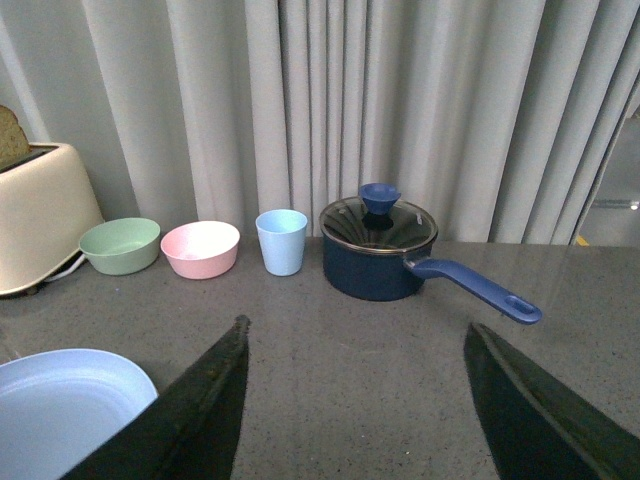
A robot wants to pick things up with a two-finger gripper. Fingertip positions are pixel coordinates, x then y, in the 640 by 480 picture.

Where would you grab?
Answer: [[254, 250], [311, 248]]

